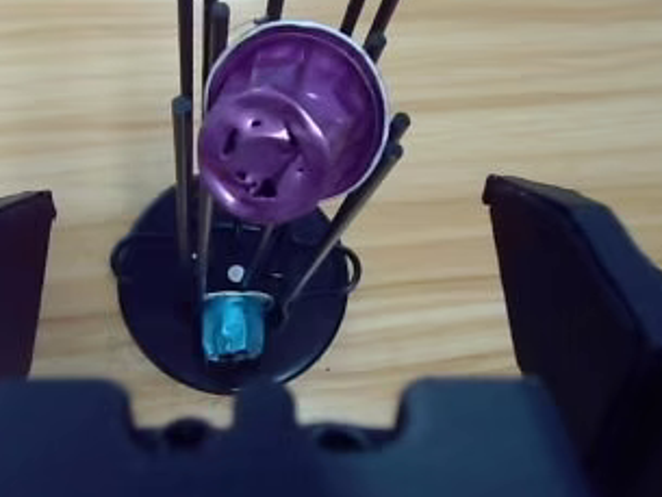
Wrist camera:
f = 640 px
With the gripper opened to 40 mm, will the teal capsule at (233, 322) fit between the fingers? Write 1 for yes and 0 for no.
1
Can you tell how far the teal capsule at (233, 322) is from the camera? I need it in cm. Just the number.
23.6
